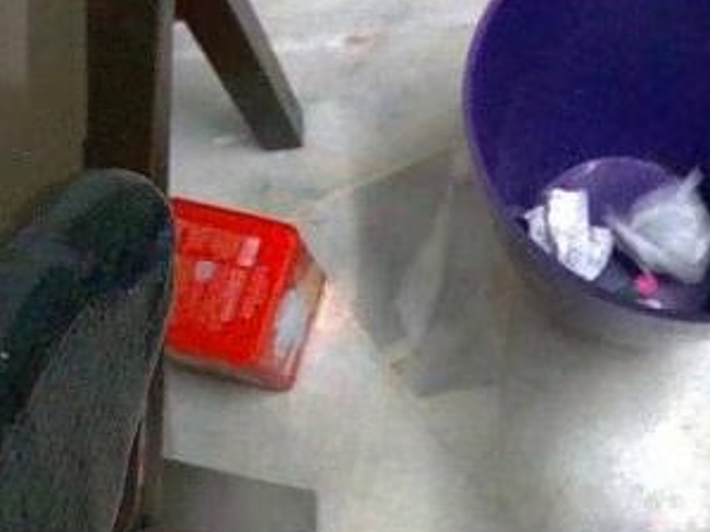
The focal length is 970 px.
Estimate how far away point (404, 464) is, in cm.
76.5
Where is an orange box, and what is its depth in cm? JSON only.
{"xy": [250, 281], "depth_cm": 70.1}
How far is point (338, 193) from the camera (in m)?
0.844
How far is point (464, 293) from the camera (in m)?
0.808
